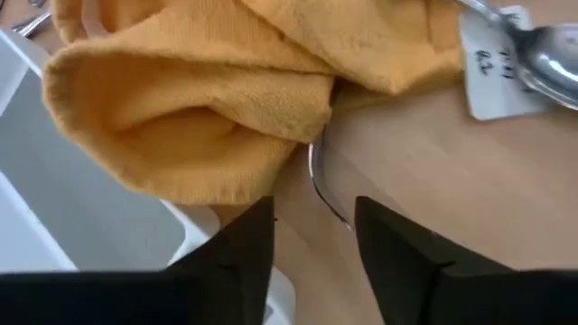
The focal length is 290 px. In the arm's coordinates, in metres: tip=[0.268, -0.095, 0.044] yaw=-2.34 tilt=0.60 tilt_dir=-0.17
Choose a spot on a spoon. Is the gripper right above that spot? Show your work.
Spoon: at (545, 44)
Going straight down, the gripper lands at: (342, 208)
Error right in the image ≈ 0.091 m
Error up in the image ≈ 0.073 m
Image right, in the arm's axes = (cos(yaw), sin(yaw)) = (cos(-2.34), sin(-2.34)) = (-0.696, -0.718)
Image up, in the arm's axes = (-sin(yaw), cos(yaw)) = (0.718, -0.696)
Move = error right · image right + error up · image up = 0.091 · (-0.696, -0.718) + 0.073 · (0.718, -0.696) = (-0.011, -0.116) m
Goal = tip + move = (0.268, -0.095) + (-0.011, -0.116) = (0.257, -0.211) m
Distance to move = √((-0.011)² + (-0.116)²) = 0.117 m
Lined up (within 0.02 m)? 0.117 ≥ 0.02, so no
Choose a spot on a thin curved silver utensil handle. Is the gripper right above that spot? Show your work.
Thin curved silver utensil handle: at (318, 158)
Going straight down, the gripper lands at: (342, 208)
Error right in the image ≈ -0.013 m
Error up in the image ≈ 0.028 m
Image right, in the arm's axes = (cos(yaw), sin(yaw)) = (cos(-2.34), sin(-2.34)) = (-0.696, -0.718)
Image up, in the arm's axes = (-sin(yaw), cos(yaw)) = (0.718, -0.696)
Move = error right · image right + error up · image up = -0.013 · (-0.696, -0.718) + 0.028 · (0.718, -0.696) = (0.029, -0.010) m
Goal = tip + move = (0.268, -0.095) + (0.029, -0.010) = (0.297, -0.105) m
Distance to move = √(0.029² + (-0.010)²) = 0.031 m
Lined up (within 0.02 m)? 0.031 ≥ 0.02, so no
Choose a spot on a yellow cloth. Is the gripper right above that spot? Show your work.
Yellow cloth: at (187, 96)
Going straight down, the gripper lands at: (342, 208)
Error right in the image ≈ -0.051 m
Error up in the image ≈ 0.047 m
Image right, in the arm's axes = (cos(yaw), sin(yaw)) = (cos(-2.34), sin(-2.34)) = (-0.696, -0.718)
Image up, in the arm's axes = (-sin(yaw), cos(yaw)) = (0.718, -0.696)
Move = error right · image right + error up · image up = -0.051 · (-0.696, -0.718) + 0.047 · (0.718, -0.696) = (0.069, 0.004) m
Goal = tip + move = (0.268, -0.095) + (0.069, 0.004) = (0.337, -0.091) m
Distance to move = √(0.069² + 0.004²) = 0.069 m
Lined up (within 0.02 m)? 0.069 ≥ 0.02, so no
